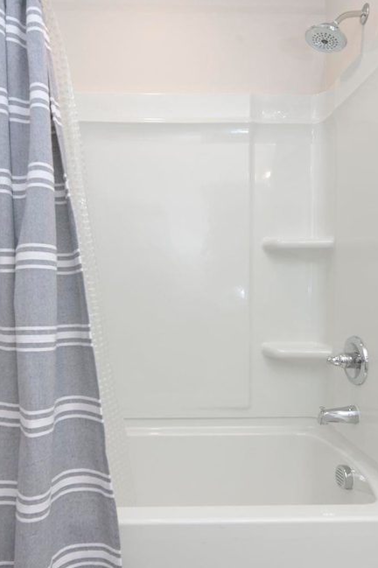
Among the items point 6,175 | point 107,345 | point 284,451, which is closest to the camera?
point 6,175

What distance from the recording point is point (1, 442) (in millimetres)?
1057

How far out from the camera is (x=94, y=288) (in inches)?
49.1

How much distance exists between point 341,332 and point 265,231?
0.50m

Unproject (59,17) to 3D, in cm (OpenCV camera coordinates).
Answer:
(-54, -112, 202)

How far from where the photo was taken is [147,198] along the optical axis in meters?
1.90

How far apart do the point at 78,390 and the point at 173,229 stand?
934 mm

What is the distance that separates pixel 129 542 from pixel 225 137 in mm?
1444

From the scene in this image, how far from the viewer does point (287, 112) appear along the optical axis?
1.93 m

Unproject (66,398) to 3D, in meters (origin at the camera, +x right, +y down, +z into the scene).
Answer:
(-0.29, 0.27, 1.11)

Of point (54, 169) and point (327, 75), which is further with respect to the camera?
point (327, 75)

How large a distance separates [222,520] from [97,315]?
0.60 metres

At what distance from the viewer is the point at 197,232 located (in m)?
1.91

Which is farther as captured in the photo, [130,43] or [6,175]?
[130,43]

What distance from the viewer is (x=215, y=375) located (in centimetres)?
191

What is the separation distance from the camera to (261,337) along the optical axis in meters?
1.93

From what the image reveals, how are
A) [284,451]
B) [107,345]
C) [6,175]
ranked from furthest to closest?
[284,451]
[107,345]
[6,175]

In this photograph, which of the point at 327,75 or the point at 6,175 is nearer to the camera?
the point at 6,175

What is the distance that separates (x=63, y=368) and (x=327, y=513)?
748mm

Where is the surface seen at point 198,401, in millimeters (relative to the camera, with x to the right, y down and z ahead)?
(35, 464, 1904)

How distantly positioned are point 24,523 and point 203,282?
114 centimetres

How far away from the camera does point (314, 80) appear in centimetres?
206

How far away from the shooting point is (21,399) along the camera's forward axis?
3.23 ft
